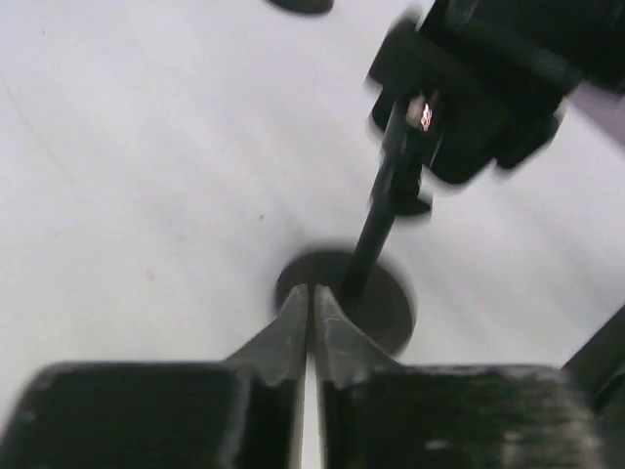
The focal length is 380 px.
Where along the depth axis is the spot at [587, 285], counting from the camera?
It's 39.7 cm away.
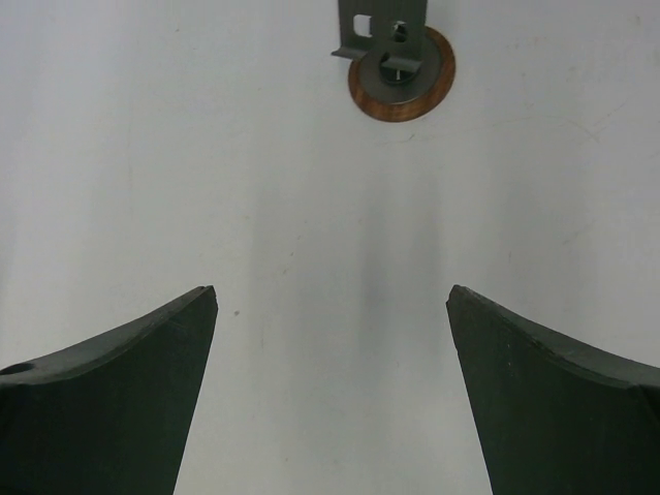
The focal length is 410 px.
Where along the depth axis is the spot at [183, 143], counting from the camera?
It's 41.6 cm away.
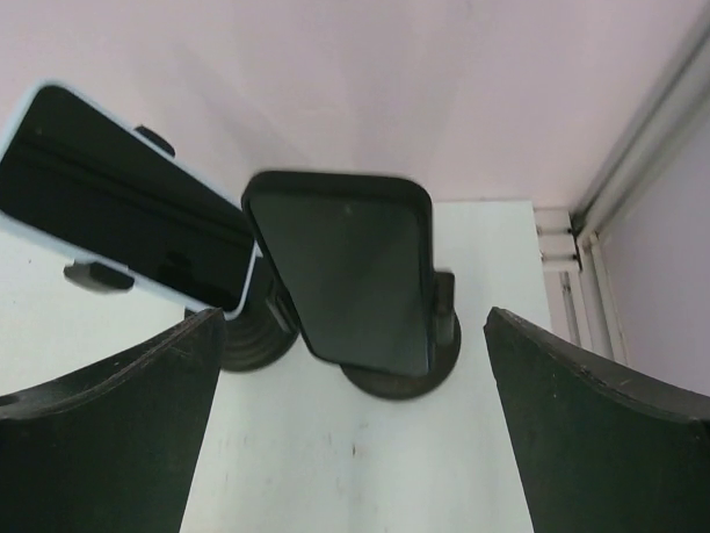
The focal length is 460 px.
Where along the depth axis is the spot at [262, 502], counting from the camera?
It's 36.1 cm away.
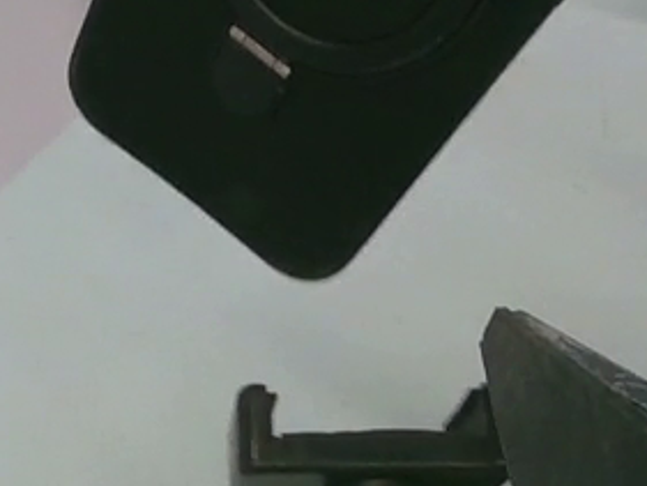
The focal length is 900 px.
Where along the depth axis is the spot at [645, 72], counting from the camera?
It's 53.8 cm away.
